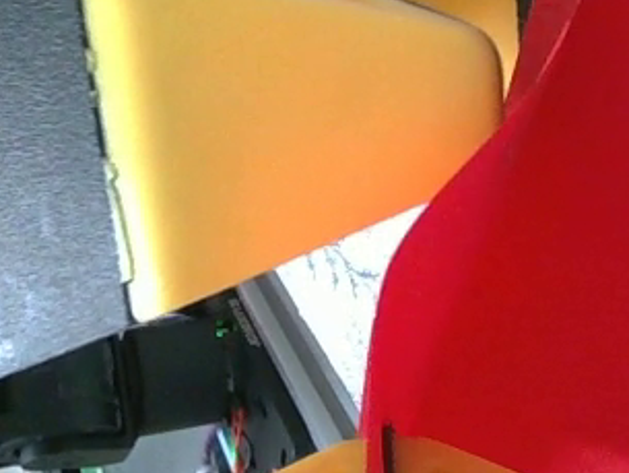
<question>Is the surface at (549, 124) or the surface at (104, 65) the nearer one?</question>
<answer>surface at (104, 65)</answer>
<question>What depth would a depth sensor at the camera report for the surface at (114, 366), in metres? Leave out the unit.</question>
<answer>0.451</answer>
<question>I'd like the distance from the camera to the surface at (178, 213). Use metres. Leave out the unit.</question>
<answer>0.077</answer>
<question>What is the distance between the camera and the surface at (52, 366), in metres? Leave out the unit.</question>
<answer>0.428</answer>
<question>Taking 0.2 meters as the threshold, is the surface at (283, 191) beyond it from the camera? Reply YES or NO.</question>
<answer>NO.</answer>
